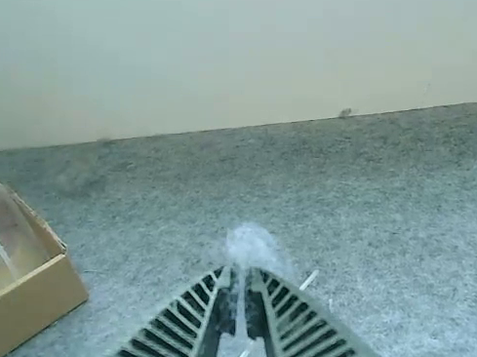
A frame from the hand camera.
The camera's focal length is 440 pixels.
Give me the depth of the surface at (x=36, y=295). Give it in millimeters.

That's 274mm.

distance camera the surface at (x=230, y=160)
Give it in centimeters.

That's 42.0cm.

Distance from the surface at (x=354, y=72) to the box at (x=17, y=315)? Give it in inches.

Roughly 13.5in in a straight line.

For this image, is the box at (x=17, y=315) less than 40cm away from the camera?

Yep

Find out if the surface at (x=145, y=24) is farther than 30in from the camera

Nope

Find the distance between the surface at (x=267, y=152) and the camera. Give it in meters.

Maybe 0.419m.

